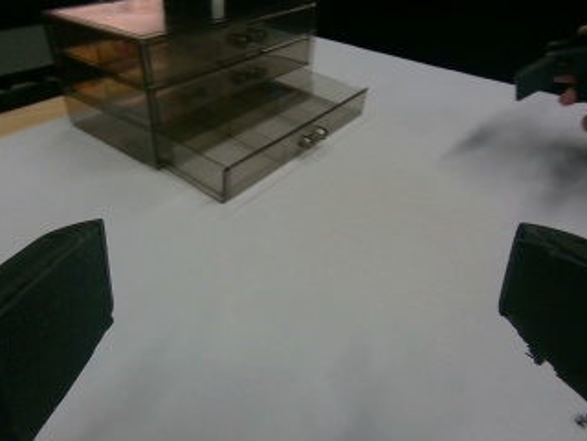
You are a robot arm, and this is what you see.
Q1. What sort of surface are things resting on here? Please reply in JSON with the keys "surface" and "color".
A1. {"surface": "flat tabletop", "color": "white"}

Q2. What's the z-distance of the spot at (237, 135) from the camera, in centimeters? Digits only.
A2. 39.2

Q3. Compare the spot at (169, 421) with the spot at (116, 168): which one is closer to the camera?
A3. spot at (169, 421)

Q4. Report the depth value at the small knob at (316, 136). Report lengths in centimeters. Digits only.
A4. 37.7

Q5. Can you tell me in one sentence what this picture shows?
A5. A see-through, smoky-tinted set of three drawers stands on a white surface with its bottom drawer pulled open, seen between two dark gripper fingers.

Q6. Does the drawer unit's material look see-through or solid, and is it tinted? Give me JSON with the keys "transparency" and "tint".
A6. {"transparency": "see-through", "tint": "smoky grey-brown"}

